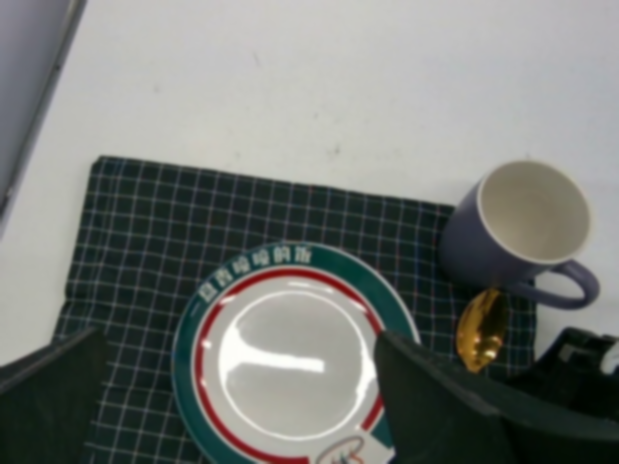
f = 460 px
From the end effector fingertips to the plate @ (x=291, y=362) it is twenty-three centimetres.
